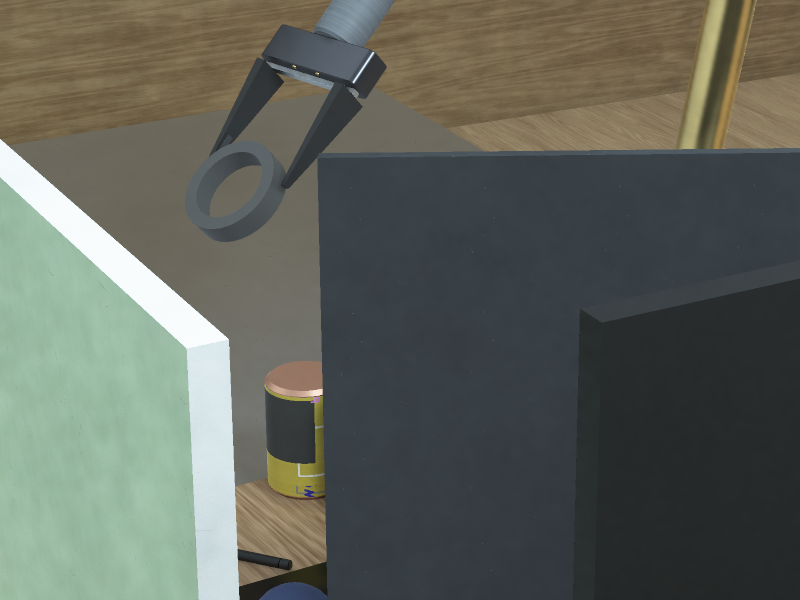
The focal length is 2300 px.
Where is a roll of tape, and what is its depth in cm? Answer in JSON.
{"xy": [253, 209], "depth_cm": 220.8}
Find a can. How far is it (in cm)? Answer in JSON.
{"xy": [295, 430], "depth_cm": 207.0}
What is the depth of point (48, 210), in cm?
115.7
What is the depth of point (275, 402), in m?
2.070
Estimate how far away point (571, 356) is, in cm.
164.2
